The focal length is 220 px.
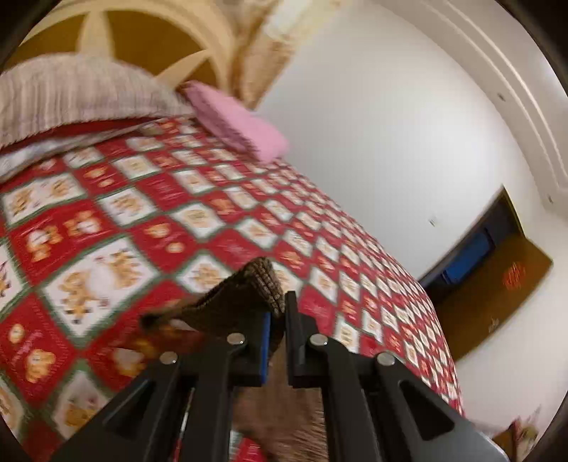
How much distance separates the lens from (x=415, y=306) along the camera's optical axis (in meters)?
0.865

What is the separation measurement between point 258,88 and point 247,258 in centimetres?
139.8

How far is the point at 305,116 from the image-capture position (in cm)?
169.4

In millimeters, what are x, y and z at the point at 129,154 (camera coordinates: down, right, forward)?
(-195, -329, 374)

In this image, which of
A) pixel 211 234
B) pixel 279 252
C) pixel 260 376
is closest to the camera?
pixel 260 376

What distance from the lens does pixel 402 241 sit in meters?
2.038

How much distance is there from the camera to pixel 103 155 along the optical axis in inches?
12.46

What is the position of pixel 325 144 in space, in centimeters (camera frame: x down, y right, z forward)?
(-88.0, 43.4, 178.5)

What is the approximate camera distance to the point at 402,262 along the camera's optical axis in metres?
2.123

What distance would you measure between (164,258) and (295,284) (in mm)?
250

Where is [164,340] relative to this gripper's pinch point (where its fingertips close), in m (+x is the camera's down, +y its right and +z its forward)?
(0.073, -0.124, 0.068)

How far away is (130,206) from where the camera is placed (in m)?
0.294

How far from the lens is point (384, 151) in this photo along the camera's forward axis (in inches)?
67.29

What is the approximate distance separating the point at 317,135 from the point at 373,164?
0.582 m

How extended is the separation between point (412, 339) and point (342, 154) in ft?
5.472

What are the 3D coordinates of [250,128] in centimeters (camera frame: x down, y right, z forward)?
(-49.4, -11.5, 85.2)

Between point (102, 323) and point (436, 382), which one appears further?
point (436, 382)

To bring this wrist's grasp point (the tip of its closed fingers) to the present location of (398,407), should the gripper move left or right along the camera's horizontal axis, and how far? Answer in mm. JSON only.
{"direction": "right", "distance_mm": 35}

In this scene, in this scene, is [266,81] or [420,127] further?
[420,127]

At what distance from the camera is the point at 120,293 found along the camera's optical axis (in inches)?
7.76

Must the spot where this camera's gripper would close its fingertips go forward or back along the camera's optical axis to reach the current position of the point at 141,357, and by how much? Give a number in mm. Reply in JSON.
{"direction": "forward", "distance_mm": 36}

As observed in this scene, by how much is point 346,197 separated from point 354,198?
0.083 metres

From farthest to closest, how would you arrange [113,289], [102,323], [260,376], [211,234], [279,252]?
[279,252] > [211,234] > [113,289] > [102,323] > [260,376]

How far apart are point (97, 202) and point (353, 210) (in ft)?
6.724

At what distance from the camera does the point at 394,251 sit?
210.1 cm

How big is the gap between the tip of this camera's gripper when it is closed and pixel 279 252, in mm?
340
